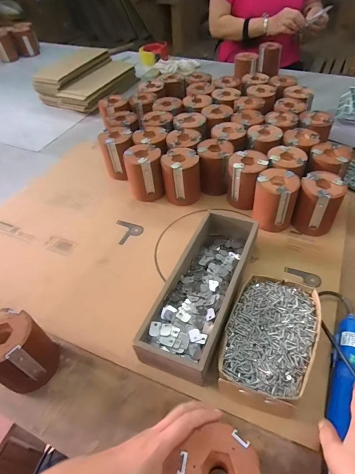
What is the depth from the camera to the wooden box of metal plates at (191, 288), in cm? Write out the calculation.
Opposite edges: (220, 213), (166, 372)
Real size across the view: about 27.2 cm
Size in pixels = sqrt((220 - 166)^2 + (372 - 213)^2) = 168 px
Focal length: about 300 px
Distance from the camera = focal length * real size / size in pixels = 300 * 27.2 / 168 = 48.6 cm
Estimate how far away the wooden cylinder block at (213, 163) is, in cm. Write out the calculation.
Opposite edges: (217, 139), (209, 195)
Real size across the view: about 12.7 cm
Size in pixels = sqrt((217 - 209)^2 + (195 - 139)^2) = 57 px
Distance from the camera = focal length * real size / size in pixels = 300 * 12.7 / 57 = 66.8 cm
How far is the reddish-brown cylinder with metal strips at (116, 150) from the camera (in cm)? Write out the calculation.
Opposite edges: (116, 127), (116, 180)
Real size across the view: about 12.7 cm
Size in pixels = 180 - 127 = 53 px
Distance from the camera = focal length * real size / size in pixels = 300 * 12.7 / 53 = 71.9 cm
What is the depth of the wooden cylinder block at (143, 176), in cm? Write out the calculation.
Opposite edges: (141, 144), (146, 202)
Real size across the view: about 12.9 cm
Size in pixels = sqrt((146 - 141)^2 + (202 - 144)^2) = 58 px
Distance from the camera = focal length * real size / size in pixels = 300 * 12.9 / 58 = 66.7 cm
